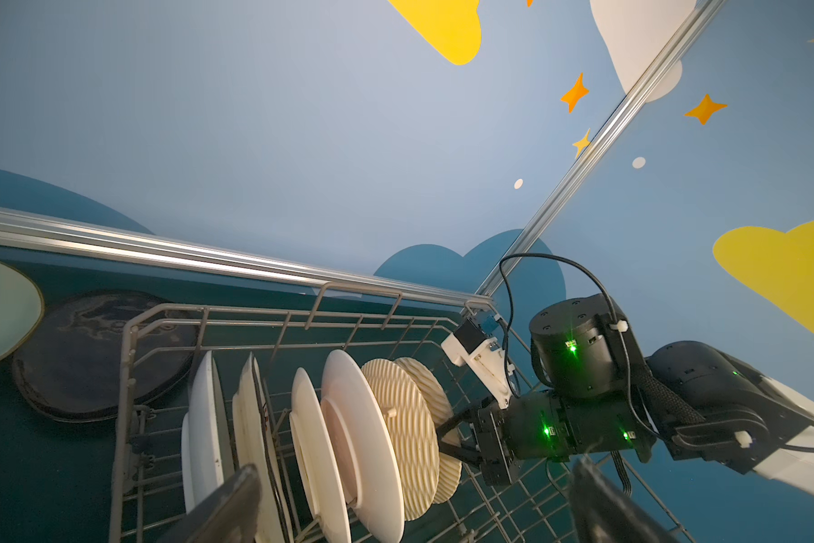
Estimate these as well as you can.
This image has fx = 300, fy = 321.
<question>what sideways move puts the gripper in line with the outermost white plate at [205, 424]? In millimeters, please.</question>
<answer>left by 129mm</answer>
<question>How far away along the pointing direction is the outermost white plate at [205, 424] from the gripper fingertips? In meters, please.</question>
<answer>approx. 0.078m</answer>
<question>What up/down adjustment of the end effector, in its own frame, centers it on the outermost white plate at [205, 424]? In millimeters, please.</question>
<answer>down by 60mm</answer>
